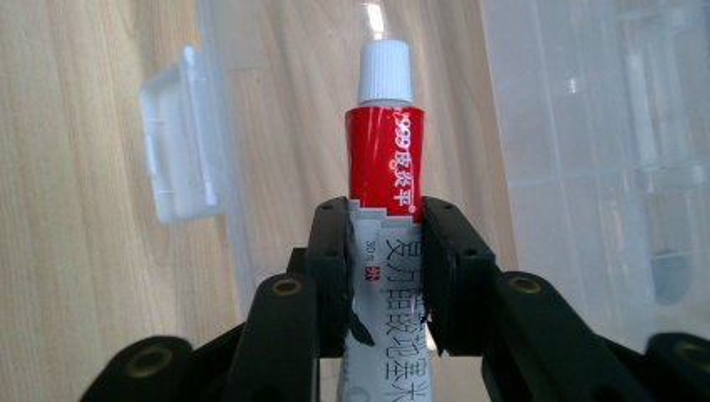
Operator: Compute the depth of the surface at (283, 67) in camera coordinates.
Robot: About 24.3 centimetres
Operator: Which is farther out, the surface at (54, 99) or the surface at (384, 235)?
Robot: The surface at (54, 99)
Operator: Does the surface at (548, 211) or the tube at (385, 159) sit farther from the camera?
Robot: The surface at (548, 211)
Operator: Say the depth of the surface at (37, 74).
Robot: About 21.2 centimetres
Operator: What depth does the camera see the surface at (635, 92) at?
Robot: About 30.2 centimetres
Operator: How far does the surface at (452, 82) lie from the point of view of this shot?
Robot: About 26.8 centimetres
